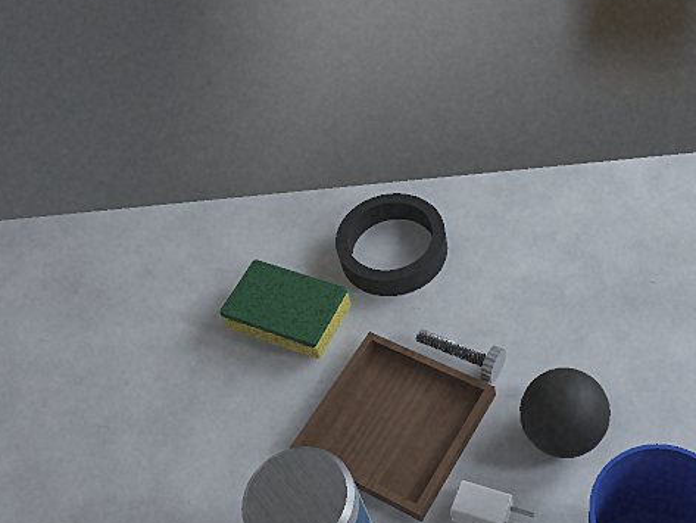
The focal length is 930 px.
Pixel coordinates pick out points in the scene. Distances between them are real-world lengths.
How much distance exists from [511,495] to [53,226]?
531 mm

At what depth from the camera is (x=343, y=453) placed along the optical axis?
28.60 inches

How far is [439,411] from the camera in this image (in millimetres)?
732

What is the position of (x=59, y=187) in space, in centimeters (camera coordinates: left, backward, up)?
(65.3, -218.3, 16.7)

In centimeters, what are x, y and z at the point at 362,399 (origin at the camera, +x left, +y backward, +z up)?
(-1.2, -75.2, -11.2)

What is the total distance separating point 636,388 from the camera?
714 mm

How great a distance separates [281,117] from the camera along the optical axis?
7.193 ft

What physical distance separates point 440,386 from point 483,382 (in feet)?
0.121

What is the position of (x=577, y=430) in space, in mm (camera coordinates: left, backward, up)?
(-162, -645, -120)

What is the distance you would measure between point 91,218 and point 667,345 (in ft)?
1.826

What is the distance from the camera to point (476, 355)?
73.7 cm

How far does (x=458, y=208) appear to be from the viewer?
857 mm

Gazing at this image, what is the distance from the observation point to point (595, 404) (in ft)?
2.130

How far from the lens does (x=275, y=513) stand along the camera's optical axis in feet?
1.942

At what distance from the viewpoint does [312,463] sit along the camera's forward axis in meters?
0.608
